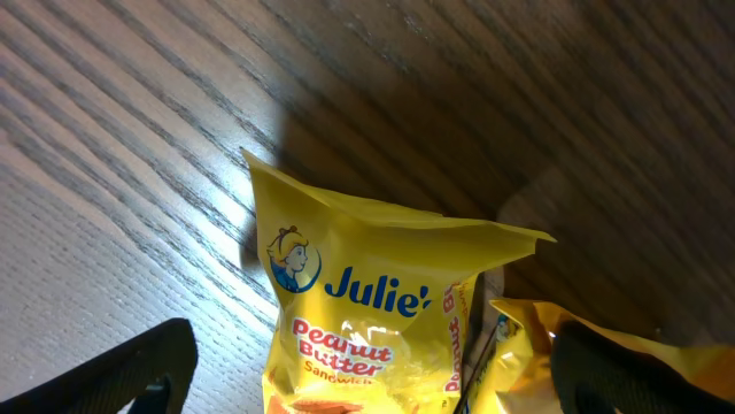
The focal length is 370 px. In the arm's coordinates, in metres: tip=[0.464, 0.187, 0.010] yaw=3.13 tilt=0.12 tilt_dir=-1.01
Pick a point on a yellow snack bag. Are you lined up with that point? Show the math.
Yellow snack bag: at (373, 263)
Going straight down, the gripper lands at: (366, 339)
Offset right in the picture ~ 0.002 m
Offset up in the picture ~ 0.027 m
Picture right, in the arm's axes = (cos(yaw), sin(yaw)) = (cos(3.13), sin(3.13)) = (-1.000, 0.012)
Picture up, in the arm's axes = (-sin(yaw), cos(yaw)) = (-0.012, -1.000)
Move = offset right * picture right + offset up * picture up = 0.002 * (-1.000, 0.012) + 0.027 * (-0.012, -1.000) = (-0.002, -0.027) m
Target = tip + move = (0.464, 0.187) + (-0.002, -0.027) = (0.462, 0.160) m
Length of the move = sqrt((-0.002)**2 + (-0.027)**2) = 0.027 m
Lined up (within 0.02 m)? 0.027 >= 0.02, so no
